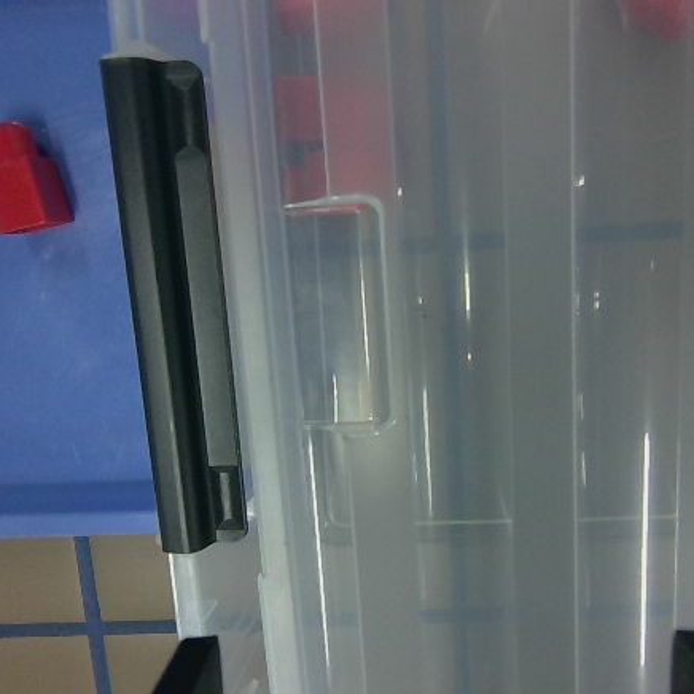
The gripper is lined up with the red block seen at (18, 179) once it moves 21.4 centimeters left and 14.1 centimeters up.
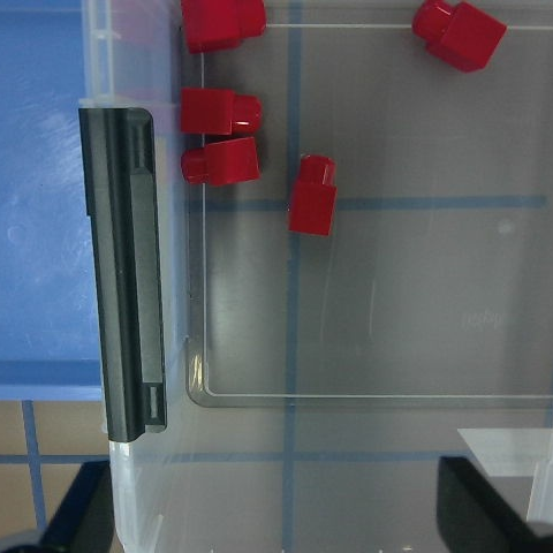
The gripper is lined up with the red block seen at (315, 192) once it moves 4.8 centimeters right and 9.3 centimeters up.
